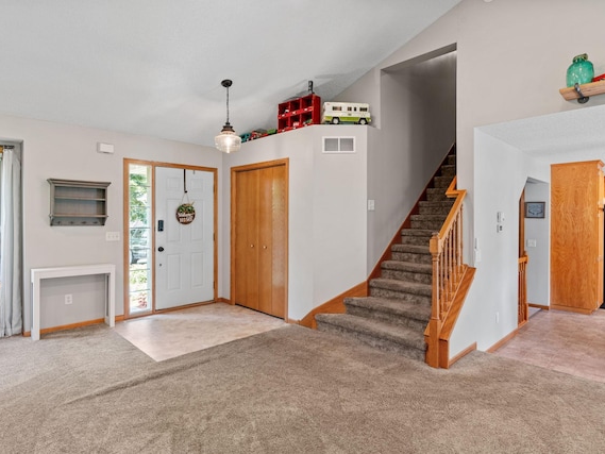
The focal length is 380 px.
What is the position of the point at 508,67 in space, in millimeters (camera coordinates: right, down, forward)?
(1821, -1408, 3345)

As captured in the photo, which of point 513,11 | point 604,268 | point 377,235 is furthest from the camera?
point 604,268

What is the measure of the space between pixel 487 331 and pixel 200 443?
3.02 meters

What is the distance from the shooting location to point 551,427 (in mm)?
2384

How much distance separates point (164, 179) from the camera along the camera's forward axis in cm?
517

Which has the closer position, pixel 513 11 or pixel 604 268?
pixel 513 11

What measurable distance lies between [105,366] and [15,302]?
1660 mm

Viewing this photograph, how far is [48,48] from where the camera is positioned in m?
3.25

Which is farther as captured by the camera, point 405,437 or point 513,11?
point 513,11

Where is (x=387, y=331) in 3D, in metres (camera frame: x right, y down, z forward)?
(0.83, 1.02, 3.70)

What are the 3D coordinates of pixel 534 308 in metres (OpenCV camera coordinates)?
(3.57, 1.26, 5.83)

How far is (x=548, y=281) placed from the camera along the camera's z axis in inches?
229

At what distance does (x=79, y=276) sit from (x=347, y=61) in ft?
13.3

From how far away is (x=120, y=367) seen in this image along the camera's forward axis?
3.28 metres

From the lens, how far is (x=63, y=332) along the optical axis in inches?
168

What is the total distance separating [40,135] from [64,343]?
2.27 m

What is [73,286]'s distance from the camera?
4.47 metres

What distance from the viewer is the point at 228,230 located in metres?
5.69

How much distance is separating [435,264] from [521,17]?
2.26m

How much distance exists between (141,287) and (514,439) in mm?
4436

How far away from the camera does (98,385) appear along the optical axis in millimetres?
2926

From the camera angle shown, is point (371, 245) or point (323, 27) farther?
point (371, 245)

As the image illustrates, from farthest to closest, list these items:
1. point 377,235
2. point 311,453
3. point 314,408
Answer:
point 377,235 → point 314,408 → point 311,453
